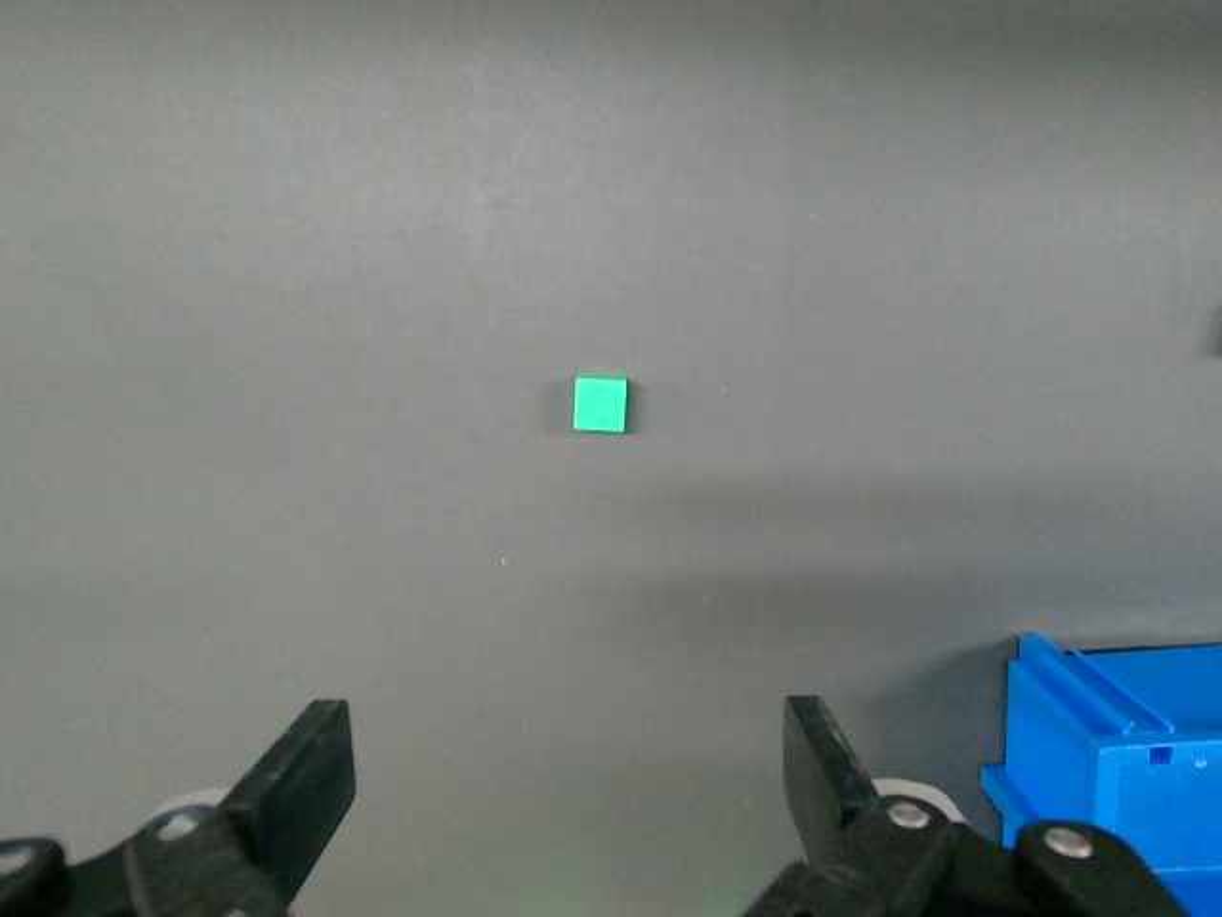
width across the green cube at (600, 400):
0.038 m.
